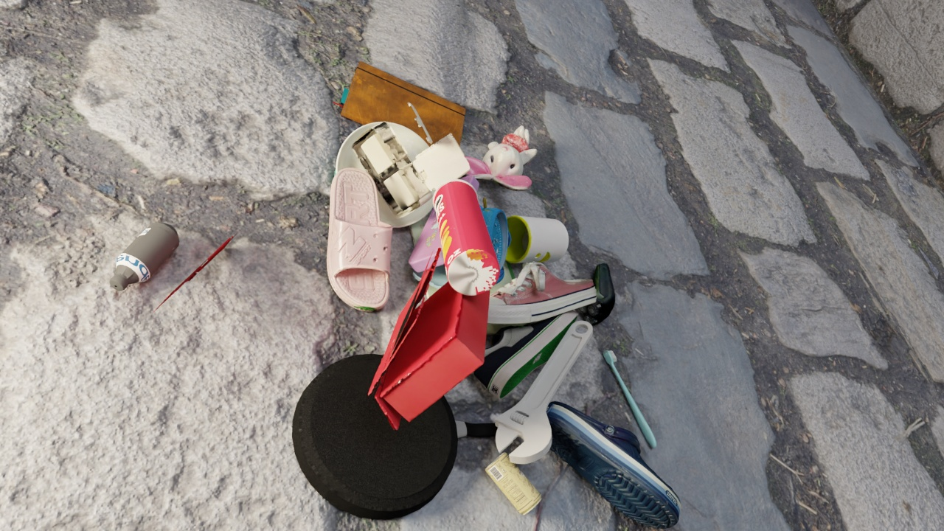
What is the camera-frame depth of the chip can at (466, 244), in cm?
93.6
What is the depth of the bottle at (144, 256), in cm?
88.3
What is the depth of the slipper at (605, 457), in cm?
100.0
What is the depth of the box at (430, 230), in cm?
113.0
